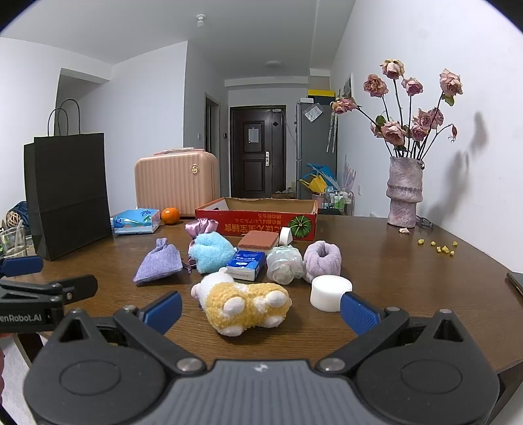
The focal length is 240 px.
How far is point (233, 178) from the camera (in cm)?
511.1
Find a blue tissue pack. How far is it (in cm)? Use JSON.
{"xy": [140, 220], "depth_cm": 65.8}
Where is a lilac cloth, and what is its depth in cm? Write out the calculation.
Position in the image: (322, 259)
Edge pixels: (304, 262), (341, 260)
Span in the image = sqrt((341 - 304)^2 + (262 - 260)^2) = 37 px
Physical span ≈ 6.1 cm
Distance = focal length * physical span / span in the image = 240 * 6.1 / 37 = 39.6 cm
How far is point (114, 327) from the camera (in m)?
0.076
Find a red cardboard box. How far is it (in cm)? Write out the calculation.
Position in the image: (237, 216)
Edge pixels: (195, 214), (315, 220)
Span in the image = sqrt((315 - 195)^2 + (220 - 214)^2) = 120 px
Physical span ≈ 32.1 cm
Distance = focal length * physical span / span in the image = 240 * 32.1 / 120 = 64.2 cm
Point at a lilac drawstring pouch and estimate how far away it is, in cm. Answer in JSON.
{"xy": [162, 262], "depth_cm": 39.6}
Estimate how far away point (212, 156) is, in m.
0.838
